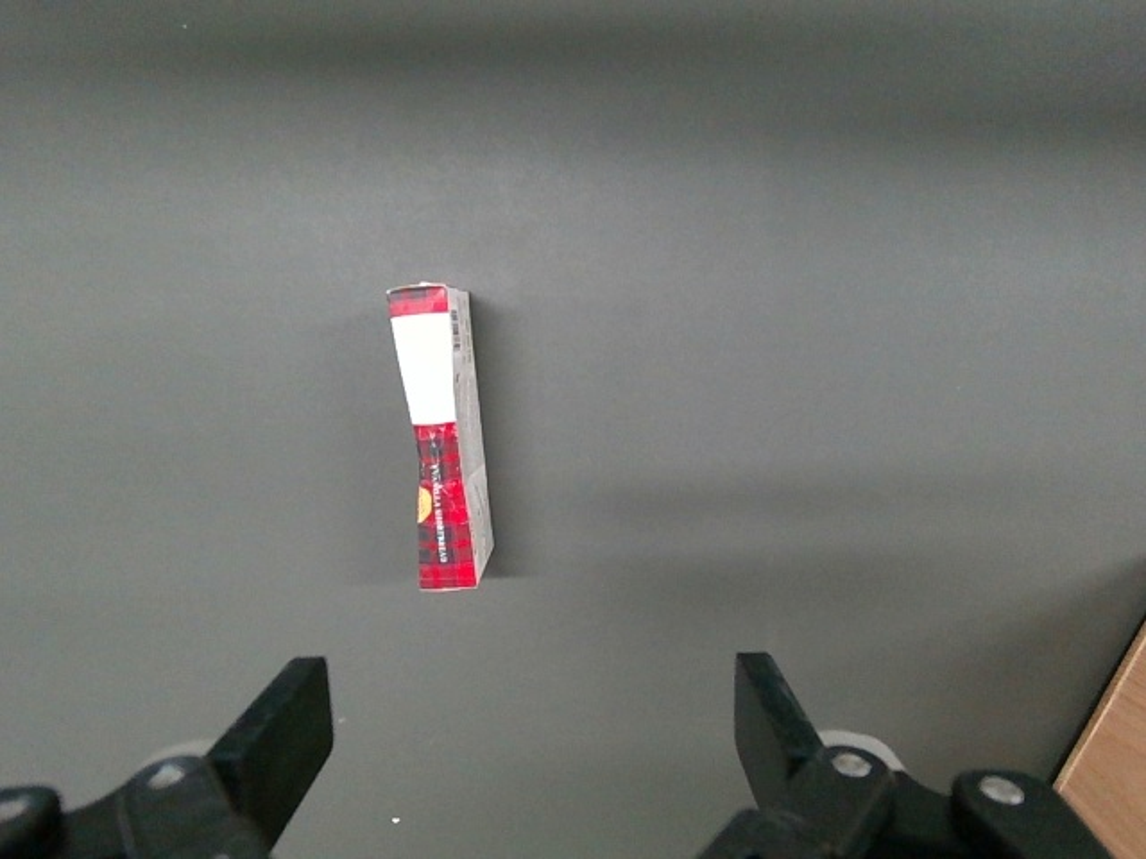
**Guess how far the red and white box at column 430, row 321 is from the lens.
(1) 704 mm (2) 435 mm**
(2) 435 mm

